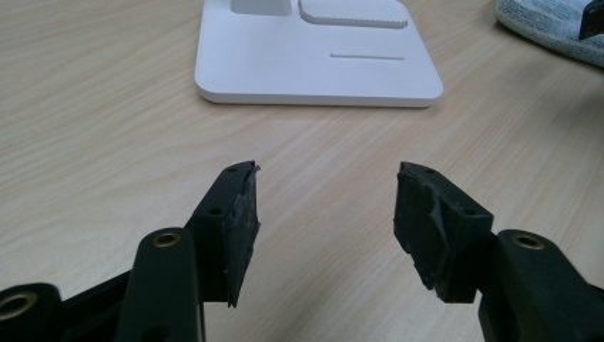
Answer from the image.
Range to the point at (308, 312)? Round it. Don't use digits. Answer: Thirteen centimetres.
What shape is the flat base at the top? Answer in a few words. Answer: A rectangle with rounded corners
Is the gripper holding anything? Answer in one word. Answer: No
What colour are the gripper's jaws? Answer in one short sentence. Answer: The gripper's jaws are black.
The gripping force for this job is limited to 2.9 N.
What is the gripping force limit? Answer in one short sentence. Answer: The gripping force limit is 2.9 N.
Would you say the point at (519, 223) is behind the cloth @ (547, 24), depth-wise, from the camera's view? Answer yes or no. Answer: No.
